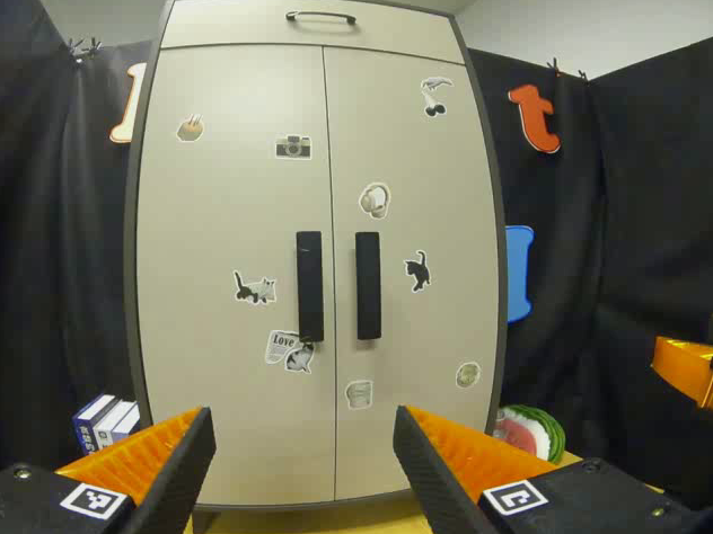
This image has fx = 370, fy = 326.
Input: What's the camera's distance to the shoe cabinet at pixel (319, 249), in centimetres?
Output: It's roughly 36.5 cm from the lens.
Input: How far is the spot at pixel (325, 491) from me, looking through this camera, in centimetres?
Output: Approximately 40.0 cm.
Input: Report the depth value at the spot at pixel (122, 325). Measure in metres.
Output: It's 0.705 m away.
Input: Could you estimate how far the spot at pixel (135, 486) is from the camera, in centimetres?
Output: About 7.4 cm.
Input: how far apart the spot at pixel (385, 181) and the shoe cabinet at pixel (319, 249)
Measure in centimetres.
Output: That's roughly 12.9 cm.
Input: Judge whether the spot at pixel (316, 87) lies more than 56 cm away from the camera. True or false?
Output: False.
